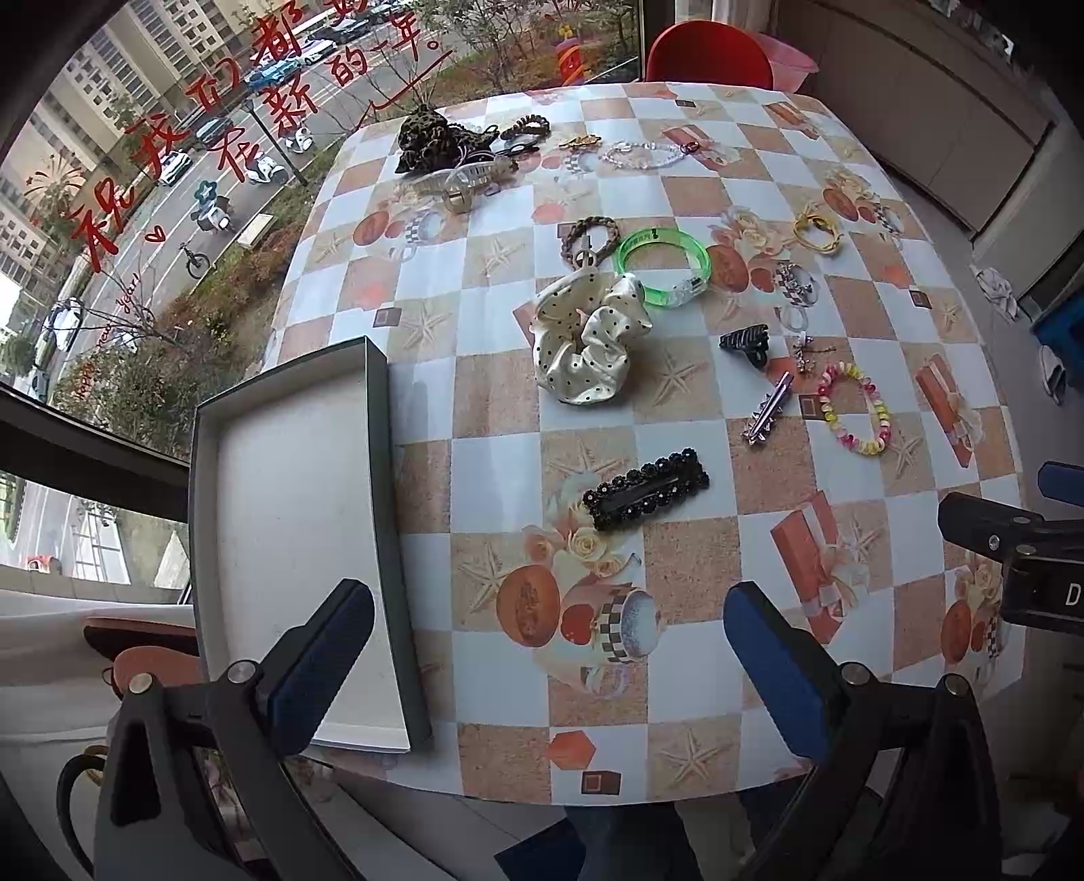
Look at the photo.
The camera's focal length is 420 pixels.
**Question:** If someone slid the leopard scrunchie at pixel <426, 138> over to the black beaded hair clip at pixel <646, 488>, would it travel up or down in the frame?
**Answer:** Down

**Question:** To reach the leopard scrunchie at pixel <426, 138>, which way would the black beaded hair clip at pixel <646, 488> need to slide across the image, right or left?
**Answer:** Left

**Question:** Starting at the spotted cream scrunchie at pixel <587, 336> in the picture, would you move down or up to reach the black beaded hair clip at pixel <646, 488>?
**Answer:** Down

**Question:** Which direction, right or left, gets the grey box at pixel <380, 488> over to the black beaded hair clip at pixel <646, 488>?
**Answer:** Right

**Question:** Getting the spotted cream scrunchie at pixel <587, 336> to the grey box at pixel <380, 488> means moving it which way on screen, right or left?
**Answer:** Left

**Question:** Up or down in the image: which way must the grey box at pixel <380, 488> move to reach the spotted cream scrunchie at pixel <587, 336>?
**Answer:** Up

